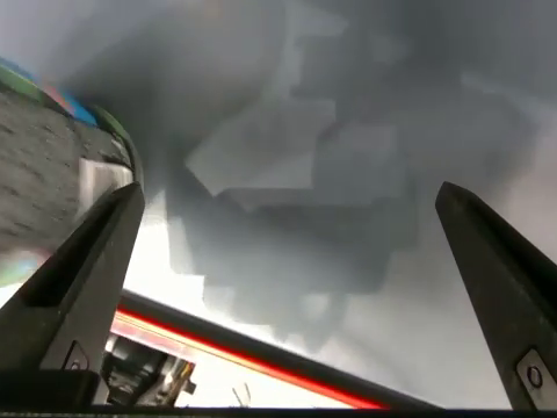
Looking at the surface at x=82, y=170 and the surface at x=195, y=194, what sits nearer the lens is the surface at x=82, y=170.
The image puts the surface at x=192, y=301 at a depth of 15.4 centimeters.
The real-world distance between the surface at x=82, y=170 and the surface at x=195, y=194 is approximately 5.0 centimeters.
